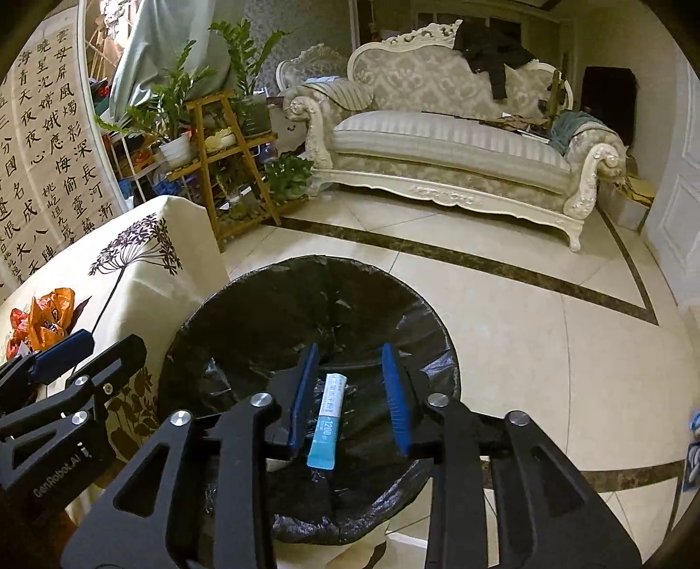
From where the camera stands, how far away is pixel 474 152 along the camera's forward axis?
1.04 m

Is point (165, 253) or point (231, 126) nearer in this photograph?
point (165, 253)

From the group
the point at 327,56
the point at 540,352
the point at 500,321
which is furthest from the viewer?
the point at 327,56

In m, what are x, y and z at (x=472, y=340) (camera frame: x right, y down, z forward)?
(0.407, 0.193, 0.825)

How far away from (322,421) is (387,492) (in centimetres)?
9.7

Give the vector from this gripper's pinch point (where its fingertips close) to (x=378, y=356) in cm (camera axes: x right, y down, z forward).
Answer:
(2.7, 3.8, 13.7)

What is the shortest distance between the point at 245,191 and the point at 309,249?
0.55 meters

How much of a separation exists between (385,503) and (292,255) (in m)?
1.15

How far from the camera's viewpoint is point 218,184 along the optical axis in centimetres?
117.6

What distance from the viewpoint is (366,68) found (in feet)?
4.88

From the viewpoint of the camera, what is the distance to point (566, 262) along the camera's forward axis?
41.12 inches

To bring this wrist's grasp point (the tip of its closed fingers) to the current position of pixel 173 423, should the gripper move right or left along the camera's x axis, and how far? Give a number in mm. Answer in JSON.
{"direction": "left", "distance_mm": 53}

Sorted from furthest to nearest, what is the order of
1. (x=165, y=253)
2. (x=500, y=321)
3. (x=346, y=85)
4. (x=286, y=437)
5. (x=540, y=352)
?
1. (x=346, y=85)
2. (x=500, y=321)
3. (x=540, y=352)
4. (x=165, y=253)
5. (x=286, y=437)

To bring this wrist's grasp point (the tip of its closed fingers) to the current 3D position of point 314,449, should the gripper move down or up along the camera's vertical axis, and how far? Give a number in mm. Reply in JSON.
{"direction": "down", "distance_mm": 107}

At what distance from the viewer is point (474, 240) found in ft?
3.95

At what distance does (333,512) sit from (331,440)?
0.07m

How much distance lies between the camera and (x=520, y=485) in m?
0.04

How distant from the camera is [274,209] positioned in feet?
4.44

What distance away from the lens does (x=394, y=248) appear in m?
1.20

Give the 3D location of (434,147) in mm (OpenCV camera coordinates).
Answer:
(391, -635, 1114)

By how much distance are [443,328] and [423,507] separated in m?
0.59

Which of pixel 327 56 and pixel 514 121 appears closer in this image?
pixel 514 121

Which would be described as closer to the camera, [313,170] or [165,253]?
[165,253]

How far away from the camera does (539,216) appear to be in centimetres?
110.0

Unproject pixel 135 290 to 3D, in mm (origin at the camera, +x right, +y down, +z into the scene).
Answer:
(-200, 8, 192)

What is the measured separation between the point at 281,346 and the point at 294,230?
1098mm

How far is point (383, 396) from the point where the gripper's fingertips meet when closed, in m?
0.12
